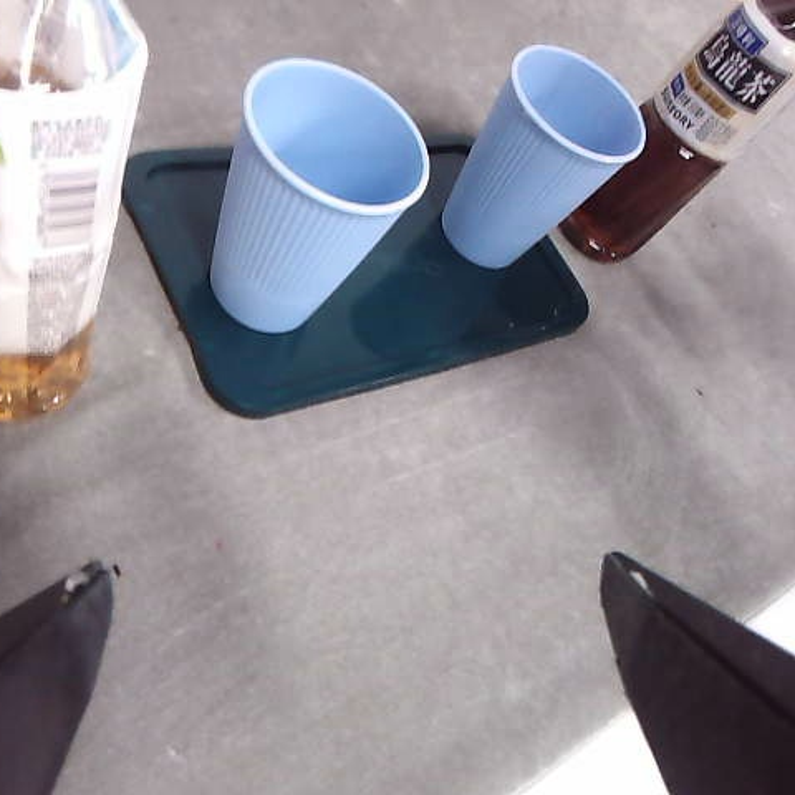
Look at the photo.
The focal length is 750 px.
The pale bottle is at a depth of 0.207 metres.
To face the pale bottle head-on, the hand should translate 0.094 metres to the left and 0.050 metres up.
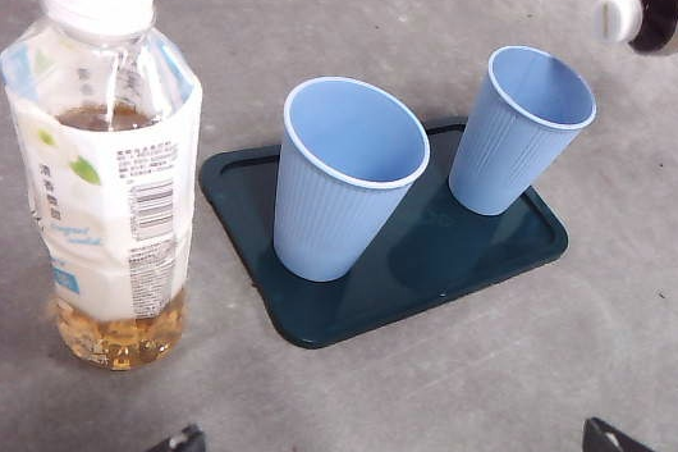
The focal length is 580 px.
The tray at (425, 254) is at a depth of 0.432 metres.
